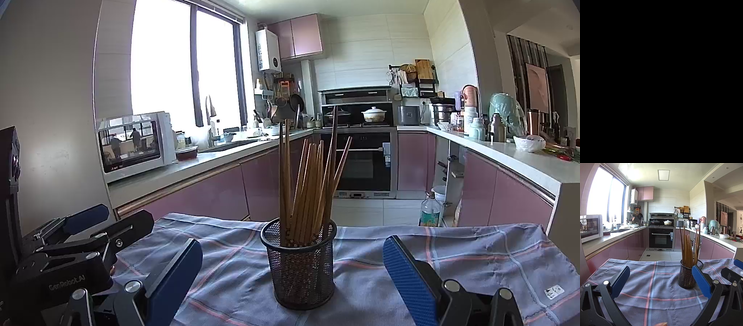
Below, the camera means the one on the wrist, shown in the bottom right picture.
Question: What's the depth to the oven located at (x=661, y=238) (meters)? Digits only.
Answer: 2.451

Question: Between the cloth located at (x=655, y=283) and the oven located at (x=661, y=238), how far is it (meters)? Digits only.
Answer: 2.198

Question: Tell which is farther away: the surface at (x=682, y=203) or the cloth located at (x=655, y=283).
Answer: surface at (x=682, y=203)

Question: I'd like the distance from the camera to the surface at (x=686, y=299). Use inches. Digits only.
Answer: 8.0

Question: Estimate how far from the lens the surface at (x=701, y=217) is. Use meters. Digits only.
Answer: 1.616

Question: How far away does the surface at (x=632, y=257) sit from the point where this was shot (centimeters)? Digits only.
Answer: 128.8

